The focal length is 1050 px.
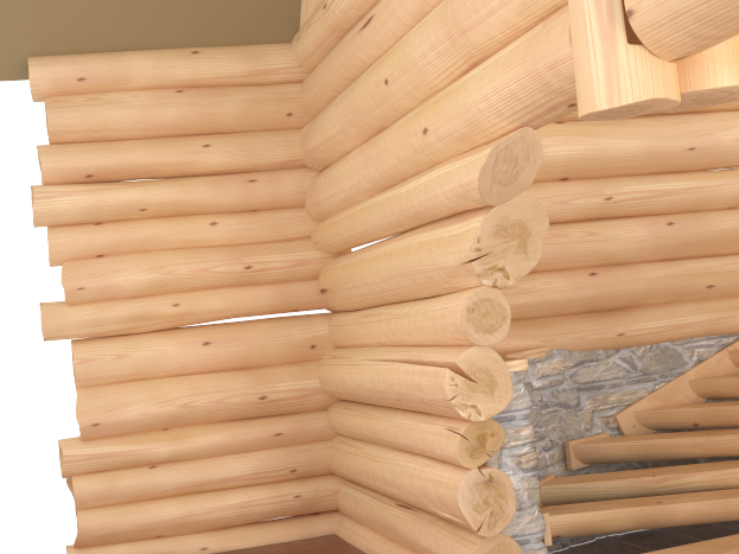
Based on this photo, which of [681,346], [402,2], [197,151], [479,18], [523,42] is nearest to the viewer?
[523,42]

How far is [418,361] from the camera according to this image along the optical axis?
697cm

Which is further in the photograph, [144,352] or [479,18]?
[144,352]

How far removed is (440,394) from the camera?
21.2ft

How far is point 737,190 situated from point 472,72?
11.8ft

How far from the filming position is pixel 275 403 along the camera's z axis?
915 centimetres

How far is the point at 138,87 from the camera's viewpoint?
904 centimetres

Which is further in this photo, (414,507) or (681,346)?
(681,346)

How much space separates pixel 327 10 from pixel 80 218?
106 inches

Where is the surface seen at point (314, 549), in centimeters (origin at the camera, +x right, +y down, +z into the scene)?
(-45, 228, 868)

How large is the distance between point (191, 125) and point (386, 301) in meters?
2.51

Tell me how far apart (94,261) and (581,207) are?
404 centimetres

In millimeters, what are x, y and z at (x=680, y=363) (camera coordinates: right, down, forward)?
(2432, 683, 8386)

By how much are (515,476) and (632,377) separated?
2.08 metres

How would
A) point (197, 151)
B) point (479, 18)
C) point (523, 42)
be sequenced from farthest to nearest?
point (197, 151), point (479, 18), point (523, 42)

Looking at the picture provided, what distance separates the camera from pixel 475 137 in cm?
593

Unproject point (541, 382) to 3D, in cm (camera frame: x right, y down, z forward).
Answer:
(128, 79, 792)

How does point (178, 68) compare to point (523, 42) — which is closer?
point (523, 42)

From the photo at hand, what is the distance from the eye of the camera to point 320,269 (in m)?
9.38

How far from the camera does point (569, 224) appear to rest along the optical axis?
321 inches

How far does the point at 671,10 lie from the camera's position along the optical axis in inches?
158

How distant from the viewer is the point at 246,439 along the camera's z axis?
29.8 feet

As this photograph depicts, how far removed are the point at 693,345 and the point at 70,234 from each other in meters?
5.17
